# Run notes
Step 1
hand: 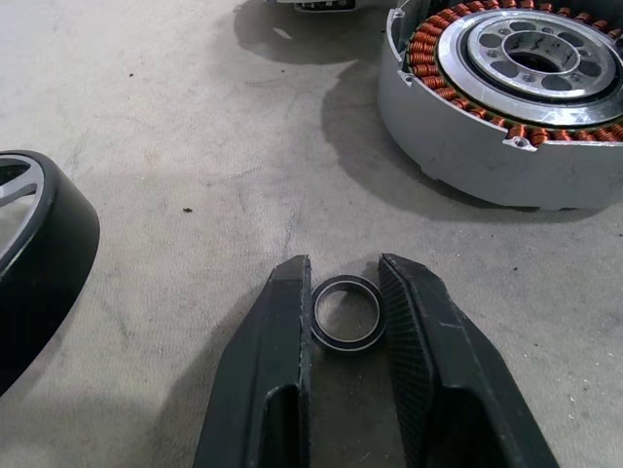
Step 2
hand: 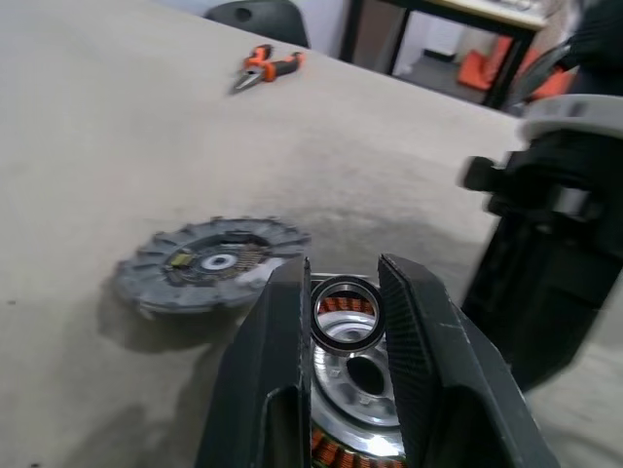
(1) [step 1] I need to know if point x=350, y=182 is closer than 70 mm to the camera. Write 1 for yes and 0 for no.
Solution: 0
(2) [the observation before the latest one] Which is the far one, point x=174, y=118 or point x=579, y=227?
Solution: Point x=174, y=118.
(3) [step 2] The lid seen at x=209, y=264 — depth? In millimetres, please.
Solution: 182 mm.
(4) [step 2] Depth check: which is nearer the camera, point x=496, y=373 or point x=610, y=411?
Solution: Point x=496, y=373.
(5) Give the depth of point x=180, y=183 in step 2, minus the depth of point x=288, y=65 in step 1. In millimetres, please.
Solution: 100 mm.
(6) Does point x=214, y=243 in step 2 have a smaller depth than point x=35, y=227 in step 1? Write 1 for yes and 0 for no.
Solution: 0
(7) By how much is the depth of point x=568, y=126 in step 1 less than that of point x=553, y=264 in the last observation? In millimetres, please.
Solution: 27 mm.
